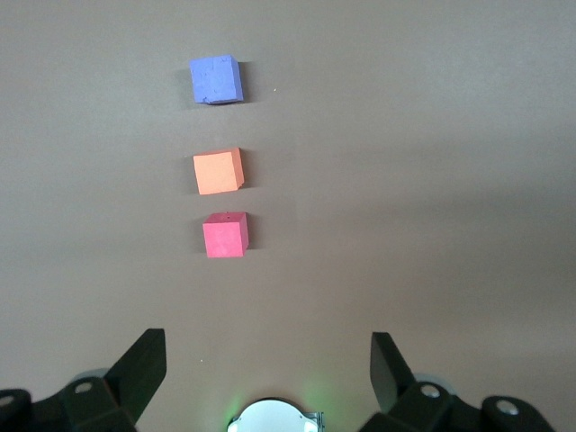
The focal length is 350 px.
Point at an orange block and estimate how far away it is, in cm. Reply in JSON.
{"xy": [219, 168], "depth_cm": 52.4}
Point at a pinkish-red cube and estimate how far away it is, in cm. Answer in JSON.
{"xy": [225, 229], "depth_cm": 55.4}
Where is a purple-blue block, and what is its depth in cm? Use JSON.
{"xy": [217, 85], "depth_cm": 49.5}
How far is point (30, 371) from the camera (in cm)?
71.9
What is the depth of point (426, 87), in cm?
53.8
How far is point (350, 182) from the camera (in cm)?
58.5
